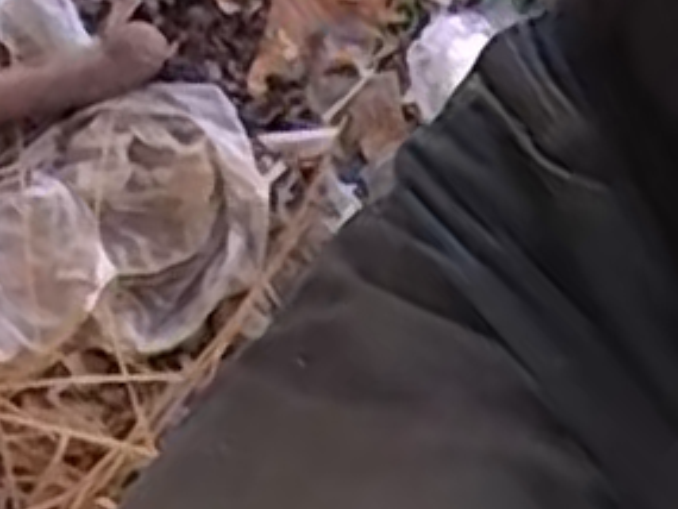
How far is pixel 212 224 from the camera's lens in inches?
32.80

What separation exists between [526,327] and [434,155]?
87 mm

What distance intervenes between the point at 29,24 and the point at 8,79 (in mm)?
38

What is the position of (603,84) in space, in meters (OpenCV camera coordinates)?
(0.089, -0.057, 0.471)

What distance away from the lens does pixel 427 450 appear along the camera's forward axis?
49.8cm

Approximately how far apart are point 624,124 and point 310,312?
0.137 meters

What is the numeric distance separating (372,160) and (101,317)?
0.613ft

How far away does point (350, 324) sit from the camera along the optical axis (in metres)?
0.511

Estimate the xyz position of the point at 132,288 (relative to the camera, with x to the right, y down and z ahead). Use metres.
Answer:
(-0.118, 0.019, 0.830)

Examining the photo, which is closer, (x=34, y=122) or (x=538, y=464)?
(x=538, y=464)

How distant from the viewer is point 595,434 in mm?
485

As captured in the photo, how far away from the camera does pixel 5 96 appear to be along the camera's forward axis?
885 millimetres

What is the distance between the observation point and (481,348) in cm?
50.5

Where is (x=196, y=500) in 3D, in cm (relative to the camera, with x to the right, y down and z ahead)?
(-4.9, 8.6, 50.5)

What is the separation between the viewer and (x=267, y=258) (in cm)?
83.5

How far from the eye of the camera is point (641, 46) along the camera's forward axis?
42.6cm

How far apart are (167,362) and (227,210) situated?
3.78 inches

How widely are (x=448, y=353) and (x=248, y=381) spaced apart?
7.4cm

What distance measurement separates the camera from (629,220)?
0.469 m

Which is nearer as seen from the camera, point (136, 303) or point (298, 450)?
point (298, 450)

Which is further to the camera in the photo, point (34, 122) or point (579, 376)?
point (34, 122)
